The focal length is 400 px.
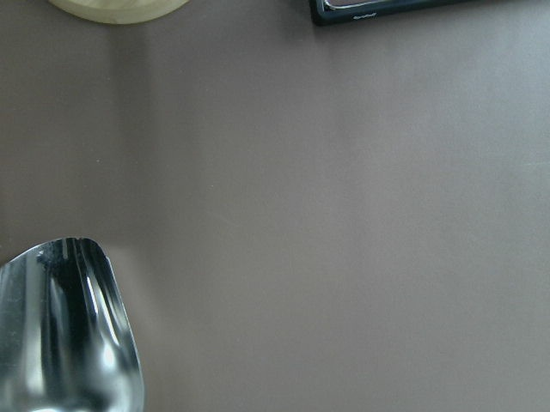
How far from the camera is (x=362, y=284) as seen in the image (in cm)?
29.9

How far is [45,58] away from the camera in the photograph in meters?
0.268

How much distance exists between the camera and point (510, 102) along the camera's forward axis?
29.7cm

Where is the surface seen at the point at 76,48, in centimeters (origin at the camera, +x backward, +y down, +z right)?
(-26.9, -10.6, -13.5)

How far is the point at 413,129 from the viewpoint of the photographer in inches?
11.51

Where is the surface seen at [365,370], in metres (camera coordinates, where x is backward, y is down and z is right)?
(-0.305, 0.127, 0.069)

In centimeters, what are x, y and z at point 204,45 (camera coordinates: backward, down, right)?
(-27.6, -11.0, -4.9)

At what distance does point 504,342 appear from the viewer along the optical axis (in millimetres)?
313

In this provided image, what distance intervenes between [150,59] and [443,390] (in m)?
0.330

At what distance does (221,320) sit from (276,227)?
8.0 cm

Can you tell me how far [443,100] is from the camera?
29.2 centimetres

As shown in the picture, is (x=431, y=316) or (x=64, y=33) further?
(x=431, y=316)

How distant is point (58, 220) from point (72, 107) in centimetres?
7.8

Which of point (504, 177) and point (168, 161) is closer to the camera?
point (168, 161)

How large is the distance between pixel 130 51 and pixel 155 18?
28mm

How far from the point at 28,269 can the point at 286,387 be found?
0.658 feet

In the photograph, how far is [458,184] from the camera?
11.76 inches

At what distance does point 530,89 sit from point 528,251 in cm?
12.3

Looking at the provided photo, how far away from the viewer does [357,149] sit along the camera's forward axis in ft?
0.952

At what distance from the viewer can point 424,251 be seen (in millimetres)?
301
